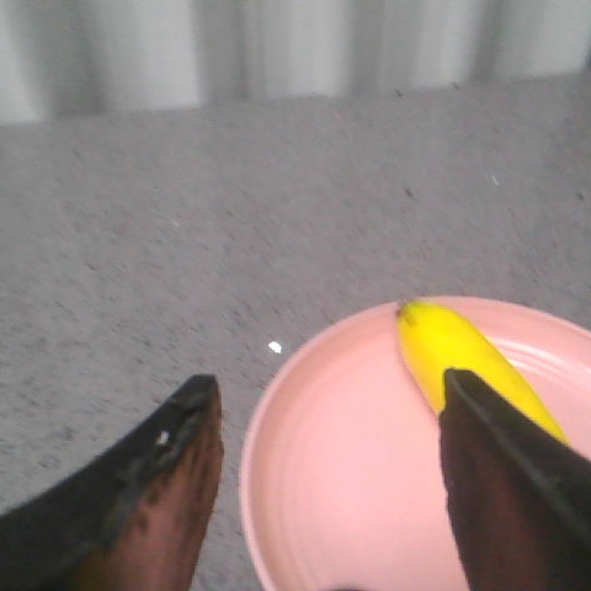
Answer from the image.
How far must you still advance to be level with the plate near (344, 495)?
4.8 inches
